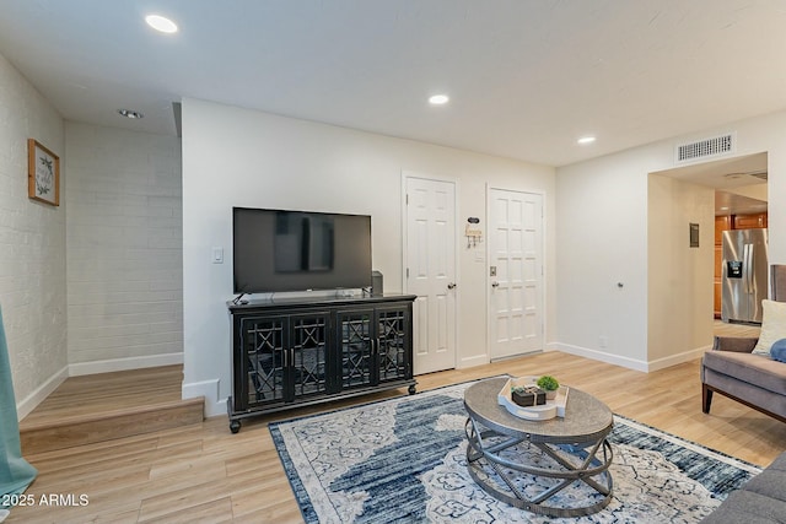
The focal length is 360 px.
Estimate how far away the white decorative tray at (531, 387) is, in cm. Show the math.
Edges: (498, 393), (567, 404)
Actual size ≈ 37.2 cm
Apparent size = √((567 − 498)² + (404 − 393)²) = 70 px
Depth = focal length × actual size ÷ apparent size = 360 × 37.2 ÷ 70 = 191.3 cm
